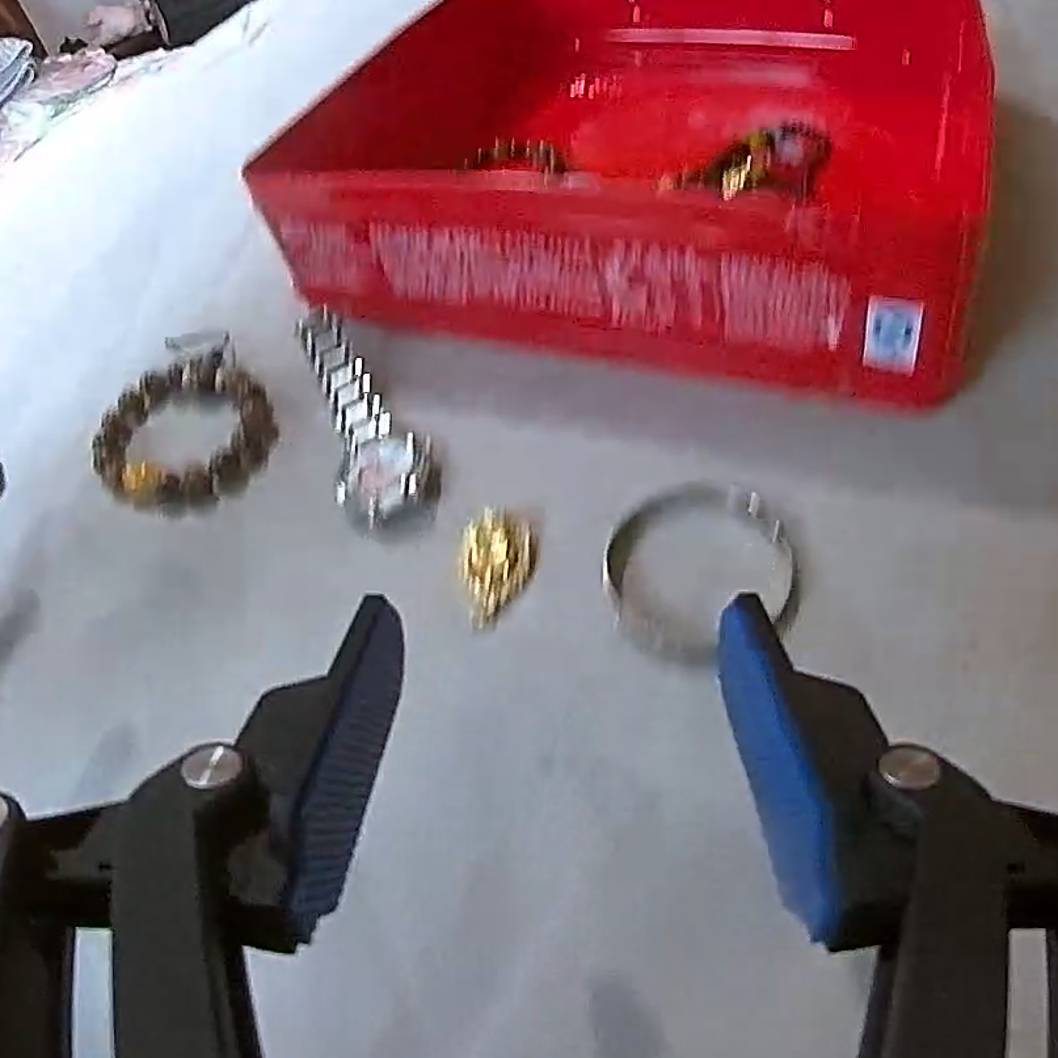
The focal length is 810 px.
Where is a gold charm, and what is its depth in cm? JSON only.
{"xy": [496, 557], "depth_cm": 21.5}
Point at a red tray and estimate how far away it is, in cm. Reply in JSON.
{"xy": [635, 60], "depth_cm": 40.8}
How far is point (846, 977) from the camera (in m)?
0.130
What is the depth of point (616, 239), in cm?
22.2
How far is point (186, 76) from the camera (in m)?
0.589
